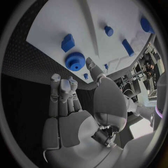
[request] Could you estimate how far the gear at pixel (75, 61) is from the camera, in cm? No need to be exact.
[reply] 12 centimeters
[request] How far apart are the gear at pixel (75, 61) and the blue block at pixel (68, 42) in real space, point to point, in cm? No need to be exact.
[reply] 6 centimeters
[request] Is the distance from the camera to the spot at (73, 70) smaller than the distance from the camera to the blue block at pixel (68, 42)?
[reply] nope
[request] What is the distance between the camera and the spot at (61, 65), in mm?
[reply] 145 millimeters
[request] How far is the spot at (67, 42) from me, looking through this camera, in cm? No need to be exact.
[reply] 6 centimeters
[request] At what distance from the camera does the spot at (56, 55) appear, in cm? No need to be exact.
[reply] 10 centimeters
